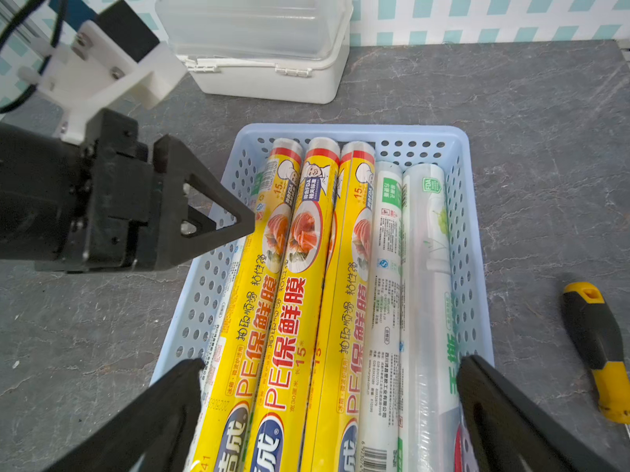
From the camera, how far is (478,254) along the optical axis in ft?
0.707

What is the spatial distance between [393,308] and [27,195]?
0.249 metres

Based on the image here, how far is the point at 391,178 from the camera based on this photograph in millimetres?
302

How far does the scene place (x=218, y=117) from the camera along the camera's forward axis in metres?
0.467

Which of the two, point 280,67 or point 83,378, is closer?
point 83,378

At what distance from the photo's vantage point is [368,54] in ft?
1.571

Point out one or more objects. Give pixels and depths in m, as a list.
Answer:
- screwdriver (597,339): 0.223 m
- white lidded box (266,61): 0.387 m
- desk (548,171): 0.325 m
- basket (356,130): 0.295 m
- plastic wrap (302,253): 0.242 m

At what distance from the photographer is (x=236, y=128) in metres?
0.449

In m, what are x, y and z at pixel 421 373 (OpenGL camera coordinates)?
(0.092, -0.109, -0.224)

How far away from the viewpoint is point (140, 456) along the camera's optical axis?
0.070 meters

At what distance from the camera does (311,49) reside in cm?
36.4

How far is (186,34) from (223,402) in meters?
0.454

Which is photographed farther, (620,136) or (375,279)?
(620,136)

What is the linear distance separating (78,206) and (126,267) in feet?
0.116

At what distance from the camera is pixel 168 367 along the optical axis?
0.227 meters

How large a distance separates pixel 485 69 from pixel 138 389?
64.2 centimetres

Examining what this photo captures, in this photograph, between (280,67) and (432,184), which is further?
(280,67)

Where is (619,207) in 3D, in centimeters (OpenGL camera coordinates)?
(36.1, 3.2, -29.3)
